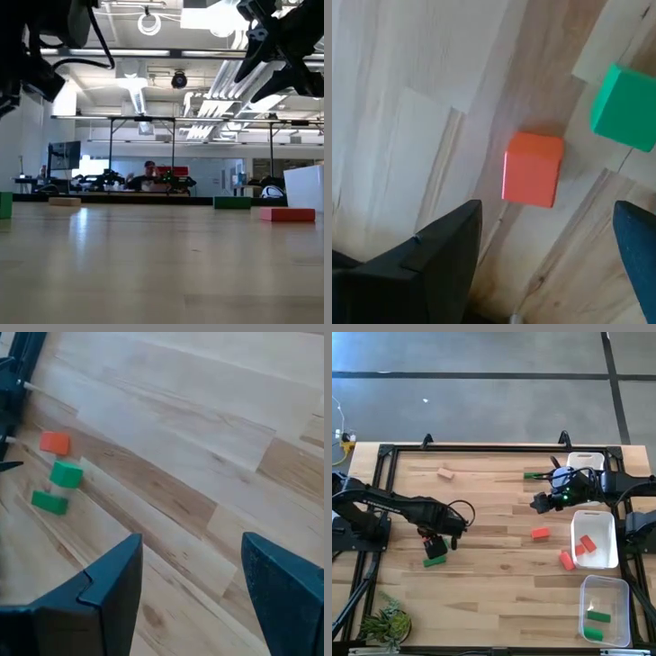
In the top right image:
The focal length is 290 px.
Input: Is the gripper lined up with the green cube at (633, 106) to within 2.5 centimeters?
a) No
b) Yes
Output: a
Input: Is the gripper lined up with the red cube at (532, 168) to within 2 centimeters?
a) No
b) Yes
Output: b
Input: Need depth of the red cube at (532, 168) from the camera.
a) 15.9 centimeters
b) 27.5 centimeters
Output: a
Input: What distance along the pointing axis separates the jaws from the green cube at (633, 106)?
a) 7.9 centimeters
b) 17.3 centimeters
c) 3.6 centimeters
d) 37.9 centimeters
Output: c
